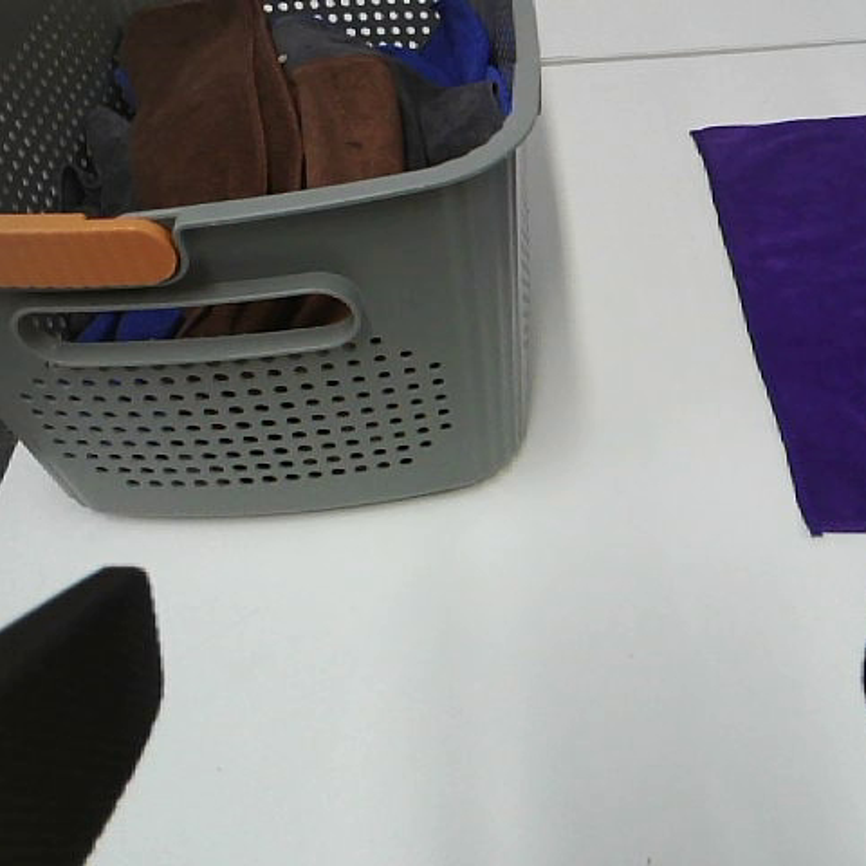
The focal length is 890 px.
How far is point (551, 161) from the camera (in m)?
0.616
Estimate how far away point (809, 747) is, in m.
0.351
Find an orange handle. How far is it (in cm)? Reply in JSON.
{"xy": [49, 249], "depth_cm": 28.3}
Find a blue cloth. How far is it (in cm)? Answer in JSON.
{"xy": [466, 36], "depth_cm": 54.3}
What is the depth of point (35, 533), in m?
0.441
